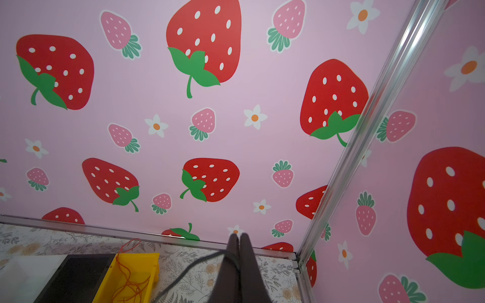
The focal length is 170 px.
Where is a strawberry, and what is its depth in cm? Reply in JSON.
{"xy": [54, 60], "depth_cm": 40.9}
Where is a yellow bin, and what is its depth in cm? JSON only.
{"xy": [142, 263], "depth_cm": 50.7}
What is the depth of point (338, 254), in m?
0.496
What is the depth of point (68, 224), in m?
0.636
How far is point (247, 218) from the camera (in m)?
0.619
